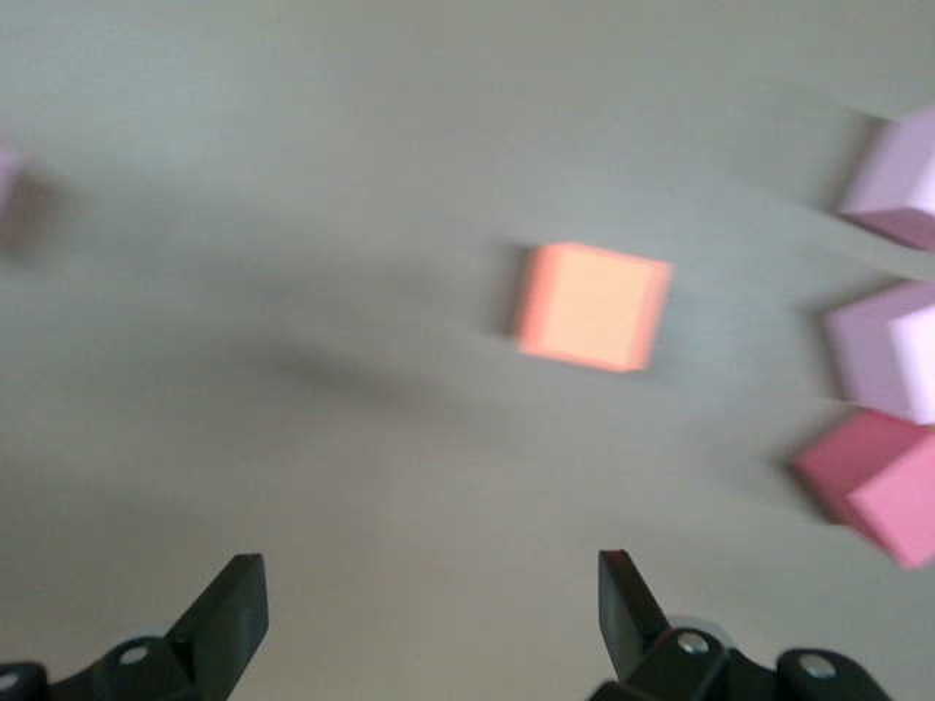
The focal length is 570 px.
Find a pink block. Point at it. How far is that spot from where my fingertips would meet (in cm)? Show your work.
Where the fingertips would meet: at (433, 558), depth ≈ 16.4 cm
Pink block: at (884, 332), depth ≈ 32.0 cm
Forward = object depth − fingertip depth = 32.0 − 16.4 = 15.6 cm
Right of the fingertips ≈ 24.7 cm
Down from the fingertips ≈ -7.2 cm
Total distance = √(forward² + right² + down²) = √(15.6² + 24.7² + (-7.2)²) = 30.1 cm
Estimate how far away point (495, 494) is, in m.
0.379
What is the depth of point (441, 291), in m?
0.361
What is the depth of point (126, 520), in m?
0.382
